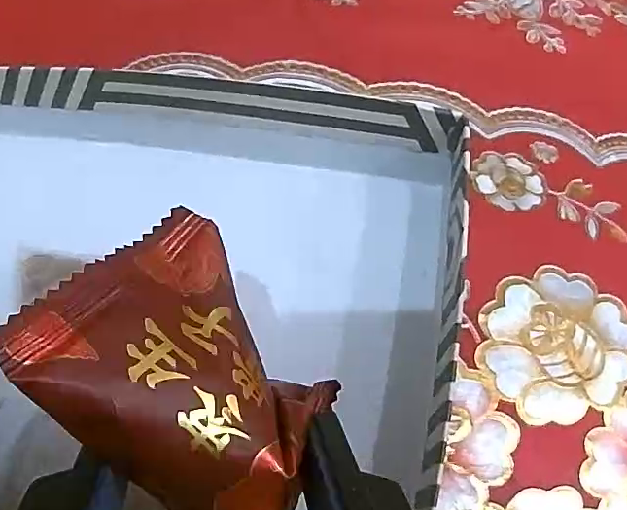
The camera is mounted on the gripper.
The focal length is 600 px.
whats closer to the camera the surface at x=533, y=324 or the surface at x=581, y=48 The surface at x=533, y=324.
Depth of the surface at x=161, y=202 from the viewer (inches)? 8.1in.
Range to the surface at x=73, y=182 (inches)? 8.2in.
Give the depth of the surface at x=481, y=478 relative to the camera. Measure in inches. 6.6in.
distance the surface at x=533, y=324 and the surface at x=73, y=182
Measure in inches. 6.8in.
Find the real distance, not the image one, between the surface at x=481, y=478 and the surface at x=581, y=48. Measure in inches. 8.2in.
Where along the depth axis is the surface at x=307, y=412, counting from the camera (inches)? 4.3in.
